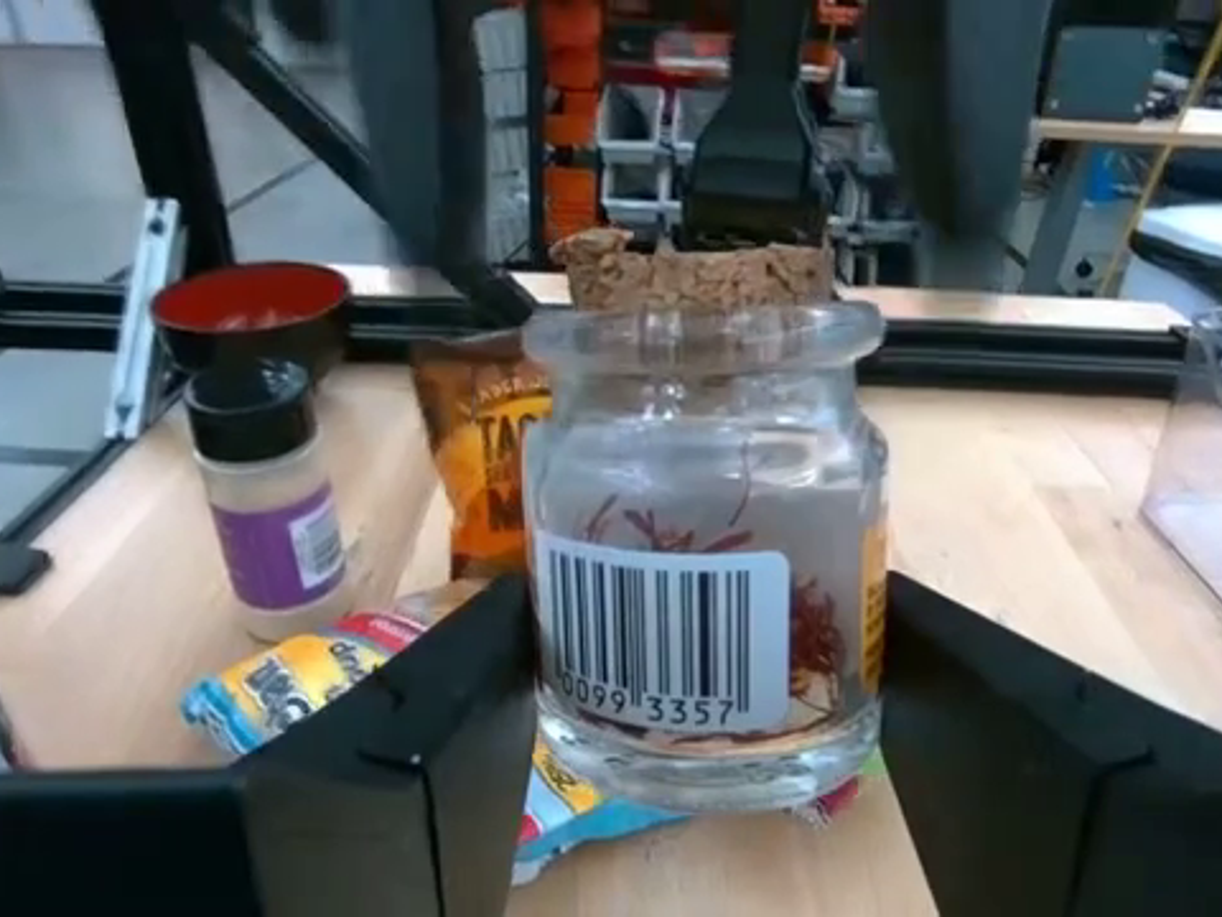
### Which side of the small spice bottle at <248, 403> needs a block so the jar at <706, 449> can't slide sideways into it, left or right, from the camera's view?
right

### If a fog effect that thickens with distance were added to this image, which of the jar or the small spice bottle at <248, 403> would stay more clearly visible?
the jar

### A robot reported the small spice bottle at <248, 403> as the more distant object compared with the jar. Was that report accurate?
yes

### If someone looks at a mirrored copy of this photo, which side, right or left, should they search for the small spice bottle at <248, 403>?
right

